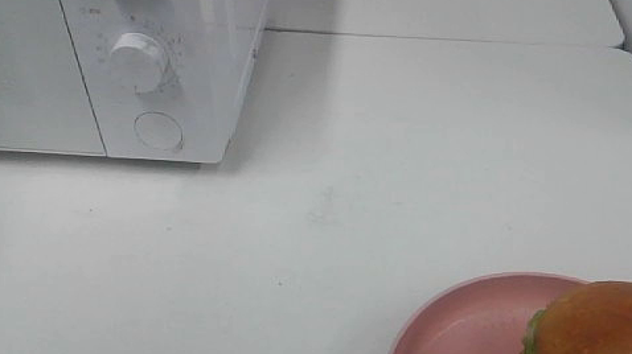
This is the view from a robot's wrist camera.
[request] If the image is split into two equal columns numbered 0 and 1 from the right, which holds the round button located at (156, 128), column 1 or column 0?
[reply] Column 1
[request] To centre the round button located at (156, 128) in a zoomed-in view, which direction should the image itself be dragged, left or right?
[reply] Right
